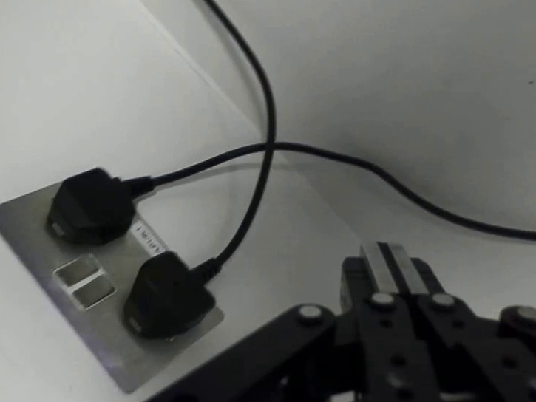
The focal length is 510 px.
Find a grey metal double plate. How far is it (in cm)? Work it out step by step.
Position in the image: (86, 276)
Endpoints: (55, 304), (149, 229)
Size in pixels = sqrt((149 - 55)^2 + (304 - 229)^2) = 120 px
Physical size: about 8.3 cm
Depth = focal length * physical size / size in pixels = 510 * 8.3 / 120 = 35.3 cm
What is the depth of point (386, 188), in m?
0.428
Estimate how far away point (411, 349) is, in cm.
9.9
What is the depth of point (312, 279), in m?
0.410
